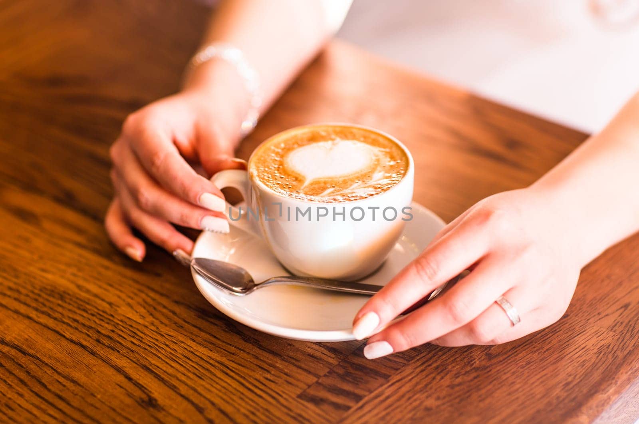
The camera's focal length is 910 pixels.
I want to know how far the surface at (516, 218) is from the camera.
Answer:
46.9 cm
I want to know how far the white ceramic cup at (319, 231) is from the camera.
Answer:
48.2 cm
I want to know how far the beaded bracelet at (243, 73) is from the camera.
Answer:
68.2 cm
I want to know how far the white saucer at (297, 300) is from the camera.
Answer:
49.7 cm
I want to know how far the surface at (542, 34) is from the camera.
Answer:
82.2 cm
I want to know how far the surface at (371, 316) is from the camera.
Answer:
44.6 cm
